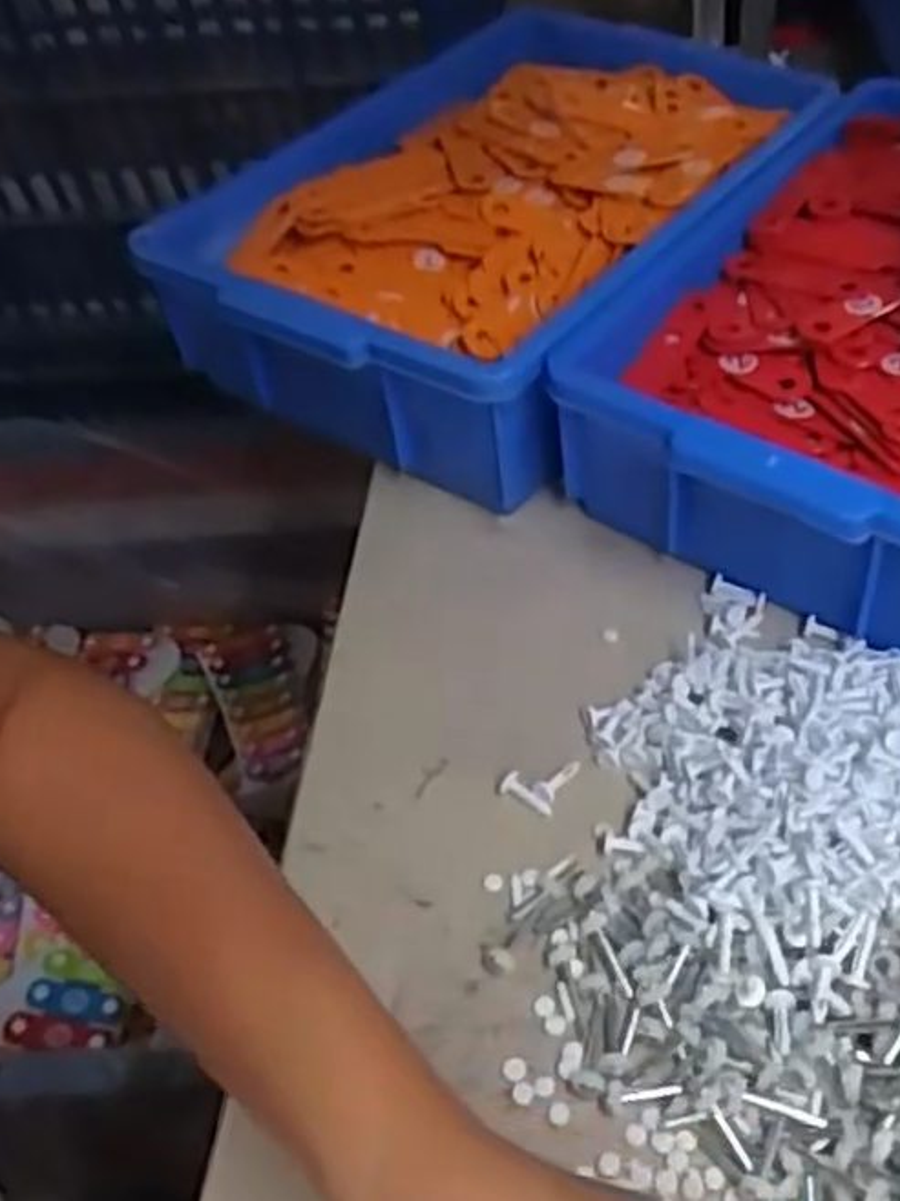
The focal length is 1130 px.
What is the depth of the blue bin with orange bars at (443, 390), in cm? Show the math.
Endpoints: (133, 255), (831, 85)
True size ≈ 42.2 cm
Size in the image = √((831 − 133)² + (255 − 85)²) = 718 px
Depth = focal length × true size ÷ size in the image = 1130 × 42.2 ÷ 718 = 66.4 cm
